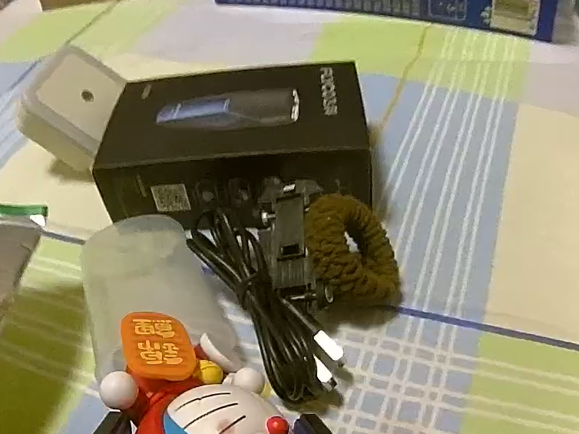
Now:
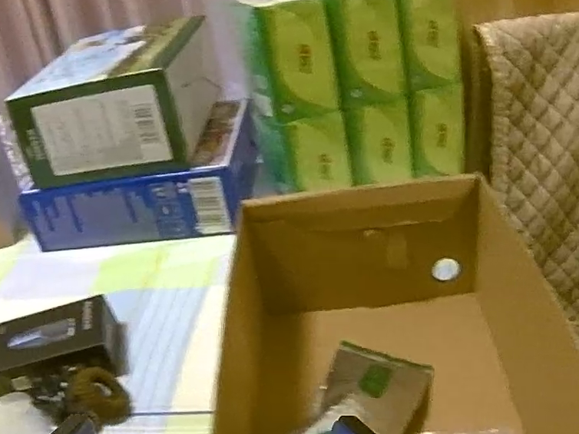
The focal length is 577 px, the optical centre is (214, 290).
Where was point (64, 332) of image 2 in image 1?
[279, 111]
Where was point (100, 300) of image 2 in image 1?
[348, 70]
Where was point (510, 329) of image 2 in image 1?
out of view
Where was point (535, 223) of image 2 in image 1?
out of view
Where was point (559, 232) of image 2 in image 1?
out of view
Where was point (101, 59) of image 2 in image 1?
out of view
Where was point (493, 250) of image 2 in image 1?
out of view
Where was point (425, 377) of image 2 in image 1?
out of view
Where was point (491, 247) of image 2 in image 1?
out of view
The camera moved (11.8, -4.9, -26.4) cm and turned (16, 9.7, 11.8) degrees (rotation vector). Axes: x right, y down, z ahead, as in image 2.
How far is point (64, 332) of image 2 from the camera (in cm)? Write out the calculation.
In image 1: (279, 111)
Lens distortion: too large to triangulate
Depth ≈ 53.3 cm
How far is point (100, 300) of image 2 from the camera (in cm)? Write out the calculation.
In image 1: (348, 70)
Lens distortion: too large to triangulate
Depth ≈ 56.1 cm
